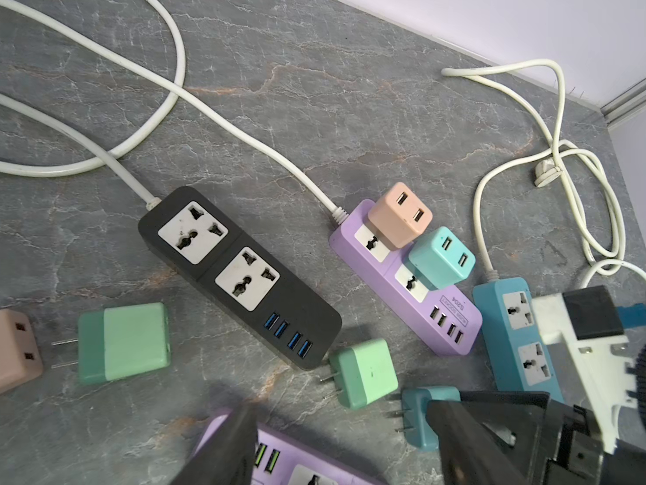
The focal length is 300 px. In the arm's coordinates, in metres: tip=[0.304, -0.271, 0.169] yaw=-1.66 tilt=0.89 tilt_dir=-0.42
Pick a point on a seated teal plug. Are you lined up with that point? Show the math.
Seated teal plug: pixel (441, 258)
Where the gripper would land, going straight down: (265, 393)
Gap right in the picture ≈ 0.117 m
Gap up in the picture ≈ 0.091 m
Picture right, in the arm's axes = (cos(yaw), sin(yaw)) = (cos(-1.66), sin(-1.66)) = (-0.089, -0.996)
Picture up, in the arm's axes = (-sin(yaw), cos(yaw)) = (0.996, -0.089)
Move = gap right · picture right + gap up · picture up = 0.117 · (-0.089, -0.996) + 0.091 · (0.996, -0.089) = (0.080, -0.125) m
New position = tip + move = (0.304, -0.271) + (0.080, -0.125) = (0.384, -0.396) m
Length of the move = √(0.080² + (-0.125)²) = 0.148 m
Lined up (within 0.02 m)? 0.148 ≥ 0.02, so no
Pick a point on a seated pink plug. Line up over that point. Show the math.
Seated pink plug: pixel (400, 215)
Where the gripper would land, going straight down: (265, 393)
Gap right in the picture ≈ 0.082 m
Gap up in the picture ≈ 0.120 m
Picture right, in the arm's axes = (cos(yaw), sin(yaw)) = (cos(-1.66), sin(-1.66)) = (-0.089, -0.996)
Picture up, in the arm's axes = (-sin(yaw), cos(yaw)) = (0.996, -0.089)
Move = gap right · picture right + gap up · picture up = 0.082 · (-0.089, -0.996) + 0.120 · (0.996, -0.089) = (0.112, -0.092) m
New position = tip + move = (0.304, -0.271) + (0.112, -0.092) = (0.416, -0.363) m
Length of the move = √(0.112² + (-0.092)²) = 0.145 m
Lined up before moving (within 0.02 m)? 0.145 ≥ 0.02, so no
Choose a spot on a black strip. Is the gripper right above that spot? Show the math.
Black strip: pixel (239, 276)
Where the gripper would land, going straight down: (265, 393)
Gap right in the picture ≈ -0.030 m
Gap up in the picture ≈ 0.077 m
Picture right, in the arm's axes = (cos(yaw), sin(yaw)) = (cos(-1.66), sin(-1.66)) = (-0.089, -0.996)
Picture up, in the arm's axes = (-sin(yaw), cos(yaw)) = (0.996, -0.089)
Move = gap right · picture right + gap up · picture up = -0.030 · (-0.089, -0.996) + 0.077 · (0.996, -0.089) = (0.079, 0.023) m
New position = tip + move = (0.304, -0.271) + (0.079, 0.023) = (0.383, -0.248) m
Length of the move = √(0.079² + 0.023²) = 0.082 m
Lined up (within 0.02 m)? 0.082 ≥ 0.02, so no
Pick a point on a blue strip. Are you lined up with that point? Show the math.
Blue strip: pixel (516, 331)
Where the gripper would land, going straight down: (265, 393)
Gap right in the picture ≈ 0.236 m
Gap up in the picture ≈ 0.048 m
Picture right, in the arm's axes = (cos(yaw), sin(yaw)) = (cos(-1.66), sin(-1.66)) = (-0.089, -0.996)
Picture up, in the arm's axes = (-sin(yaw), cos(yaw)) = (0.996, -0.089)
Move = gap right · picture right + gap up · picture up = 0.236 · (-0.089, -0.996) + 0.048 · (0.996, -0.089) = (0.027, -0.239) m
New position = tip + move = (0.304, -0.271) + (0.027, -0.239) = (0.331, -0.510) m
Length of the move = √(0.027² + (-0.239)²) = 0.241 m
Lined up (within 0.02 m)? 0.241 ≥ 0.02, so no
